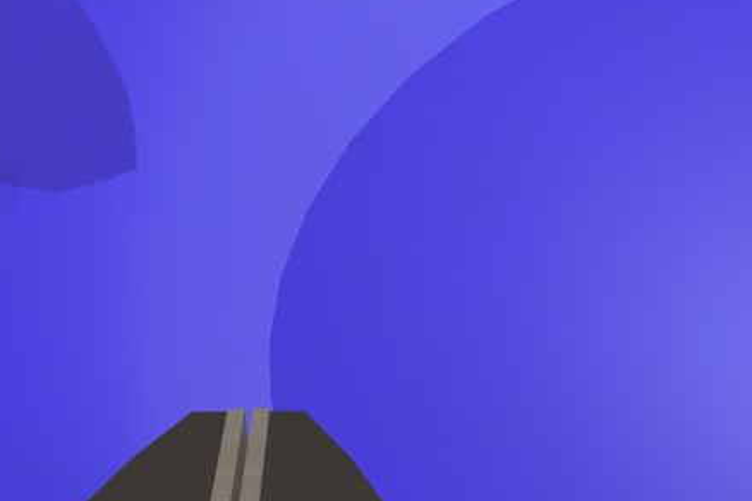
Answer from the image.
Operator: Which is the closer one to the gripper tips, the spot at pixel (x=653, y=412) or the plate seen at (x=442, y=295)?
Robot: The plate seen at (x=442, y=295).
